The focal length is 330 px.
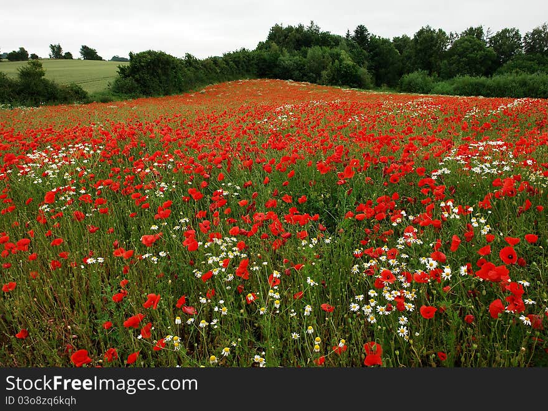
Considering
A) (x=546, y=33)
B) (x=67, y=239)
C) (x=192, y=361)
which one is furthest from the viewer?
(x=546, y=33)

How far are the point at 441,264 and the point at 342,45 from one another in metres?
60.3

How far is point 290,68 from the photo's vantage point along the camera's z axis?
4306cm

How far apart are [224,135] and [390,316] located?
16.3 feet

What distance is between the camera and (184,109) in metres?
17.3

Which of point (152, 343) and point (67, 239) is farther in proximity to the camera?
point (67, 239)

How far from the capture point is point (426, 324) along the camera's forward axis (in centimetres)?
189

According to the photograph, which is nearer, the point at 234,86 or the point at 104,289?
the point at 104,289

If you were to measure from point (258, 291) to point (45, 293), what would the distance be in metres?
1.83

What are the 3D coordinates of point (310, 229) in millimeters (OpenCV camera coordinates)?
(410, 266, 3676)

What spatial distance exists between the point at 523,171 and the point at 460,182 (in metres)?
0.75

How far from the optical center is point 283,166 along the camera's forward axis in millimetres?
4090

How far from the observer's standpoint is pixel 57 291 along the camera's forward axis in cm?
278

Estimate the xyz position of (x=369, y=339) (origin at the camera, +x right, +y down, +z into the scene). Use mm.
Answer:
(603, 850, 2072)

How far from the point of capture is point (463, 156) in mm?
4070

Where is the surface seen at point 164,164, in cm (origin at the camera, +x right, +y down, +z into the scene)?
(-167, -62, 500)

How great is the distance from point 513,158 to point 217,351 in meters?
4.55

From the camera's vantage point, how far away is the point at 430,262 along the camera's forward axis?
2.47m

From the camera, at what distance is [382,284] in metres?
2.09

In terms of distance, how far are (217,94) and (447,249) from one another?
2957 centimetres

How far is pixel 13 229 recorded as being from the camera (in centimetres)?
382

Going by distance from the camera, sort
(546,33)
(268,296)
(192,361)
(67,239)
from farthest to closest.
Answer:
(546,33), (67,239), (268,296), (192,361)
